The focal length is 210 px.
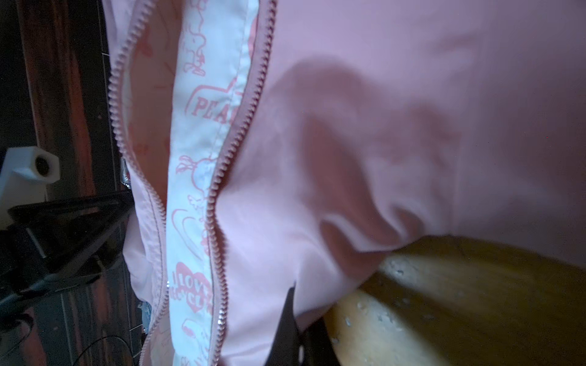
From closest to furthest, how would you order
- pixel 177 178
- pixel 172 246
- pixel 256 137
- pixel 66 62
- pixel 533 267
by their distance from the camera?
pixel 533 267, pixel 256 137, pixel 177 178, pixel 172 246, pixel 66 62

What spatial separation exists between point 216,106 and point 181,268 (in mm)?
103

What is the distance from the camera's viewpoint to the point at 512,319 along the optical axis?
2.53 inches

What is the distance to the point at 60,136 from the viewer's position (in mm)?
447

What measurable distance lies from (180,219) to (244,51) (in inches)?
3.76

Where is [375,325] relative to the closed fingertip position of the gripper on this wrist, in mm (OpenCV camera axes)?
(36, 12, 1)

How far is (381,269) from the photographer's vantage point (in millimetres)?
91

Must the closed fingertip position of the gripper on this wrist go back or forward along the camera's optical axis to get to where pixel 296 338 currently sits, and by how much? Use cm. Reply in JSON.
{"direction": "back", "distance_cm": 3.0}

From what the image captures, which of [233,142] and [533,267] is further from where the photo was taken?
[233,142]

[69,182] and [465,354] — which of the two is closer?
[465,354]

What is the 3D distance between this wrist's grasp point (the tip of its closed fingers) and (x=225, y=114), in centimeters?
8.7

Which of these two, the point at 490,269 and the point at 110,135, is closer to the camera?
the point at 490,269

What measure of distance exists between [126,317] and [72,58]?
625 mm

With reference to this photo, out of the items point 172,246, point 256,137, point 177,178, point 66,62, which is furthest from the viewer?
point 66,62

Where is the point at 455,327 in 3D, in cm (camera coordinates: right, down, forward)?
(5.7, 5.0, 7.4)

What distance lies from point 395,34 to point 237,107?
0.216 ft

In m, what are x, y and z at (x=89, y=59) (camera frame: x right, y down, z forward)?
(-0.473, -0.258, 0.464)

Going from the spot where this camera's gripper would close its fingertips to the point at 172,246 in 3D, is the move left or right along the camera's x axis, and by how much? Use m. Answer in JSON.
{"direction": "left", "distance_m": 0.083}

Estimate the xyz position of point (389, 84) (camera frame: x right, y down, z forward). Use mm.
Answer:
(28, -29, 64)

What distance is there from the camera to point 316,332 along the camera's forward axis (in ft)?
0.220

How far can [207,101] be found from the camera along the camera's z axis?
0.100m

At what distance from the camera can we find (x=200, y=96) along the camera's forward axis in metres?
0.102

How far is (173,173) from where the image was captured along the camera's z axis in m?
0.117

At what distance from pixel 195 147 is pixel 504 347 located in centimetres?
14.3

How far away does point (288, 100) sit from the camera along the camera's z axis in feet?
0.272

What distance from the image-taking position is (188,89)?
104 mm

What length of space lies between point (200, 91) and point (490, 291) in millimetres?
139
